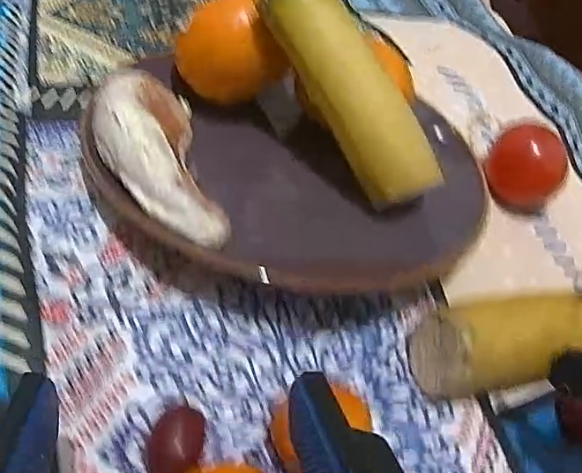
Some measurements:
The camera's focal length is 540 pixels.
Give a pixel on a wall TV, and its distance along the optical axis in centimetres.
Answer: I don't see any wall TV in this image.
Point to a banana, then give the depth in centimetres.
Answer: 351,92, 22.3 centimeters
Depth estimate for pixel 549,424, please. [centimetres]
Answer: 21.2 centimeters
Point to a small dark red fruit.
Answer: 175,441
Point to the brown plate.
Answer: 288,216
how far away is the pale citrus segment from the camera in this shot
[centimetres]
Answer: 19.3 centimeters
